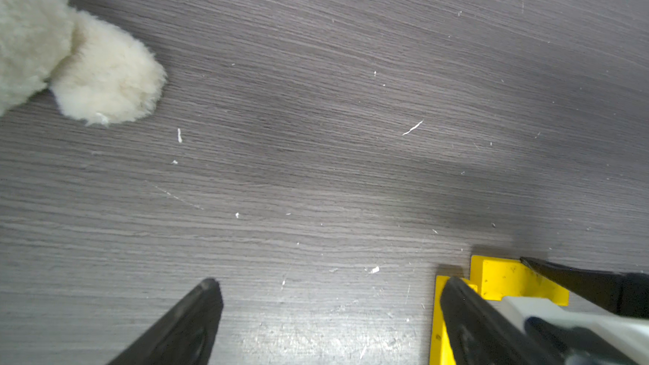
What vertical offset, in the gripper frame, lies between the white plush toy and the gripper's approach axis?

up by 0.080 metres

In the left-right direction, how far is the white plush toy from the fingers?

left by 0.144 metres

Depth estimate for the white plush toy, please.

0.122 metres

